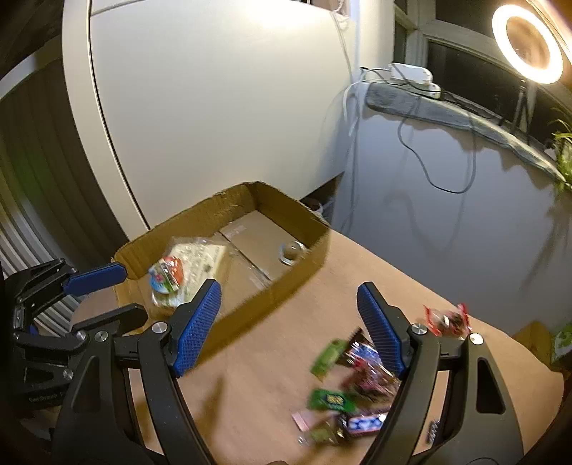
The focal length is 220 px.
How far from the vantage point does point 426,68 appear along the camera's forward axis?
816mm

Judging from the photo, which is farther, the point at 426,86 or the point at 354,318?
the point at 426,86

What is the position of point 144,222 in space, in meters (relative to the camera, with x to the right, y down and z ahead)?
(-0.234, -0.006, 0.303)

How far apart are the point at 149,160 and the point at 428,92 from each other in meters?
0.650

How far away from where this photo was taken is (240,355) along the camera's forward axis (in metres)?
0.206

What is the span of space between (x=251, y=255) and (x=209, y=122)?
0.727 feet

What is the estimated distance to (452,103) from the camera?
418 mm

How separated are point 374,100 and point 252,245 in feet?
1.723

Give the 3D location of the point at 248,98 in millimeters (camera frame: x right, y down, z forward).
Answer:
(-70, -226, 340)

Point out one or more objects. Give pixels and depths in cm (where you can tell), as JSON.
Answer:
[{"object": "small round jelly cup", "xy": [291, 252], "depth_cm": 29.1}, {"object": "red candy", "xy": [447, 320], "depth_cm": 19.0}, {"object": "shallow cardboard box", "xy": [232, 200], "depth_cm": 34.1}, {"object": "clear-wrapped cracker pack", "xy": [186, 268]}, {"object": "white panel", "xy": [214, 107], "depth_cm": 30.4}]

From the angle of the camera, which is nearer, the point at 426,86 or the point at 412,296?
the point at 412,296

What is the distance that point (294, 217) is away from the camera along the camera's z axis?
0.312 m

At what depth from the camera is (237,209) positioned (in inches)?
13.87

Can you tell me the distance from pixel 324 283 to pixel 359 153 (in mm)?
529

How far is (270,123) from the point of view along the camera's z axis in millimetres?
410

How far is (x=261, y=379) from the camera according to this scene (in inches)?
7.32

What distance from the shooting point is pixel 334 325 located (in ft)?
0.757

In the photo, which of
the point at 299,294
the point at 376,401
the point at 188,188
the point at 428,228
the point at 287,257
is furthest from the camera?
the point at 428,228
